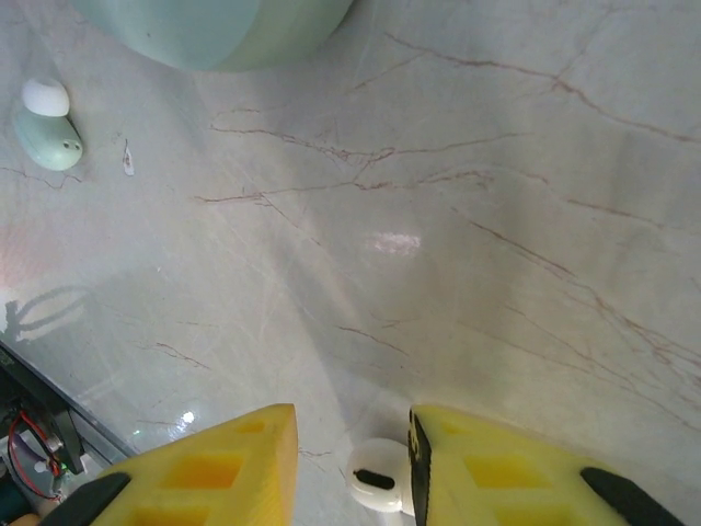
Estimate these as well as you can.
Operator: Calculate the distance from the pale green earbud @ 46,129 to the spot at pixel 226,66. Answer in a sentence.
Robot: I'd say 10 cm.
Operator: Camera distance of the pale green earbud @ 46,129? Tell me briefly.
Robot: About 13 cm.
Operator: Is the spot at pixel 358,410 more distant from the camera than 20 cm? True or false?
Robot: False.
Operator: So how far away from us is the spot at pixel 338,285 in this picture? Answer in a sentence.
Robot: It's 10 cm away.
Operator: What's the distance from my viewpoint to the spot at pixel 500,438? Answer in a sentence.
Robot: The depth is 7 cm.
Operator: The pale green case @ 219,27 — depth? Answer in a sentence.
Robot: Its depth is about 6 cm.
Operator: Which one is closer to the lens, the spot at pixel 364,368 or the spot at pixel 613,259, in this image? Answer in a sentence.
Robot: The spot at pixel 613,259 is closer to the camera.
